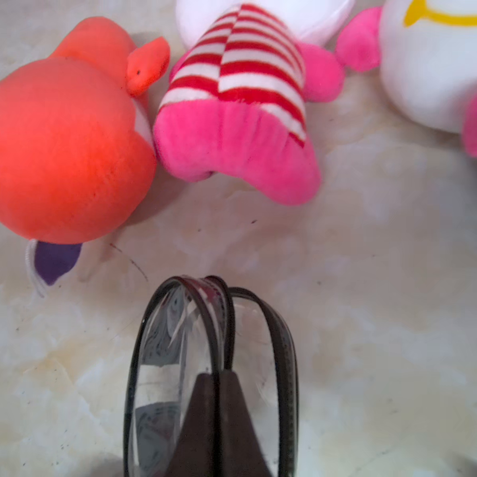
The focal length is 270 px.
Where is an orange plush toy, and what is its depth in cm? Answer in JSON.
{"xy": [61, 154], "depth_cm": 13.7}
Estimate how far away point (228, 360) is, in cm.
9.7
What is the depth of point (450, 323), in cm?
14.9
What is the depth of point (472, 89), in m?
0.128
